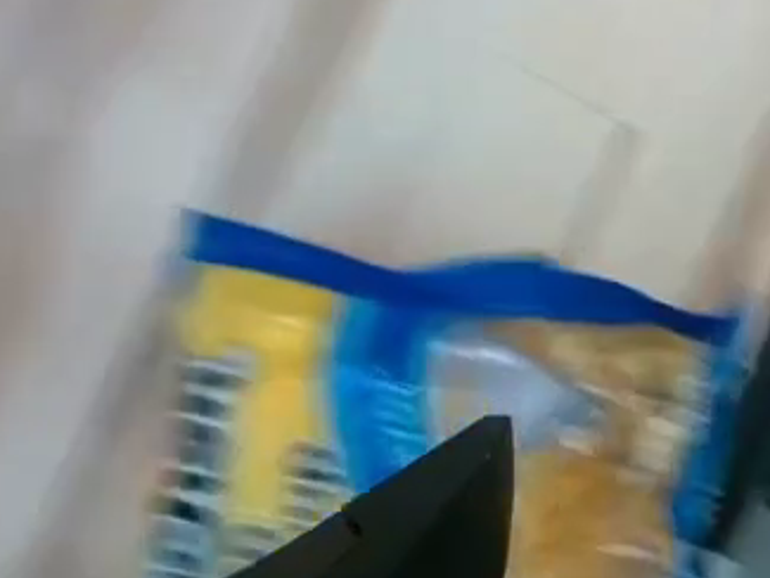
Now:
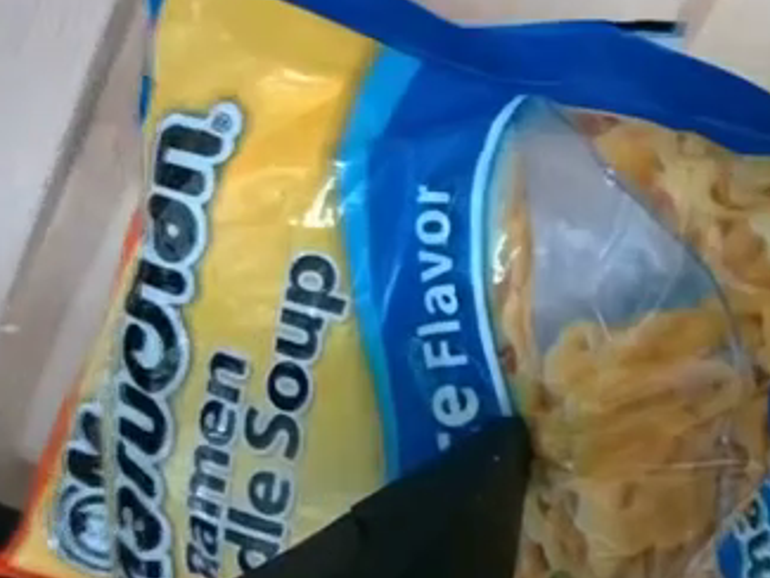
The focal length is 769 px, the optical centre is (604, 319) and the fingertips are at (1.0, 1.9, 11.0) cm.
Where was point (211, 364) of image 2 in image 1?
[242, 535]
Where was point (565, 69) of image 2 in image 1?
[478, 293]
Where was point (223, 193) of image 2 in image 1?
[237, 411]
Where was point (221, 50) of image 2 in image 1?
[230, 315]
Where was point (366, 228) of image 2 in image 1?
[345, 420]
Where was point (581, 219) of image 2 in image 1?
[499, 385]
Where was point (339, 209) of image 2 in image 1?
[327, 409]
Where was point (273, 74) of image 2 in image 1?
[267, 323]
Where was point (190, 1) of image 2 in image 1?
[205, 285]
